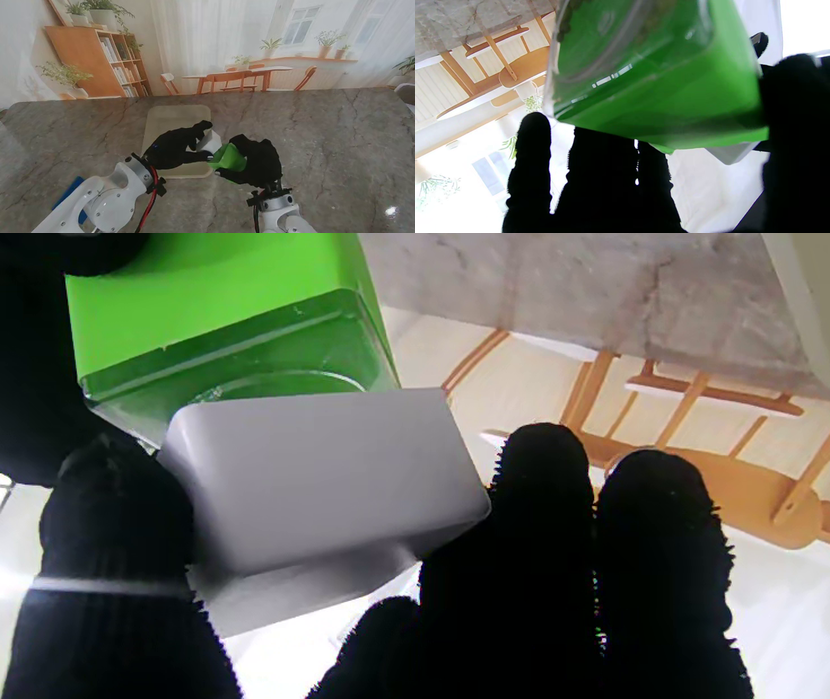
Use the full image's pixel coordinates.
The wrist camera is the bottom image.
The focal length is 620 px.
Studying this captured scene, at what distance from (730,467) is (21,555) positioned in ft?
3.54

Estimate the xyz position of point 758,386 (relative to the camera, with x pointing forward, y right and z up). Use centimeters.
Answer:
(50.8, 27.7, 6.3)

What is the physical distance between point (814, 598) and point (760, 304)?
19.0 cm

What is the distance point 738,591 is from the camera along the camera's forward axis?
0.42 metres

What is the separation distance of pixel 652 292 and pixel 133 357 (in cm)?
40.5

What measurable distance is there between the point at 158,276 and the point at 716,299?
384 mm

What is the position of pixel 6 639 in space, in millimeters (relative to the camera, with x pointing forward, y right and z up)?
(950, -653, -277)

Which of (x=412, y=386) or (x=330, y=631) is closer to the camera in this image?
(x=330, y=631)

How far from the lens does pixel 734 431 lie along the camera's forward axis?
50.6 centimetres

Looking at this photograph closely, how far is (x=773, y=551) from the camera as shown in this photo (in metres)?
0.43

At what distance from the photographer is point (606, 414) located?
0.59 metres

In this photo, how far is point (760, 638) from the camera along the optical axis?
39.7 centimetres

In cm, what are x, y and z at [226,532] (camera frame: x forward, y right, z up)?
(9.5, -2.9, -1.0)

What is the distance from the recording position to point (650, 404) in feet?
1.88

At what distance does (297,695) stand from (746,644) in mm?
414

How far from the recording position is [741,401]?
0.52 metres

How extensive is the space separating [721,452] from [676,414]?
6.0cm

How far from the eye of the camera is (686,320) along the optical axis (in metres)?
0.47

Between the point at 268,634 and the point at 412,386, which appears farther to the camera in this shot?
the point at 412,386

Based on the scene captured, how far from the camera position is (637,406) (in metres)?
0.58

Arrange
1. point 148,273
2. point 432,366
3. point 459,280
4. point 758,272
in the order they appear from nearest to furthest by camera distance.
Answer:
point 148,273
point 758,272
point 459,280
point 432,366

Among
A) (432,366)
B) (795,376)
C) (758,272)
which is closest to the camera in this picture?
(758,272)

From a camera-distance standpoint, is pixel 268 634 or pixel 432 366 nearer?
pixel 268 634
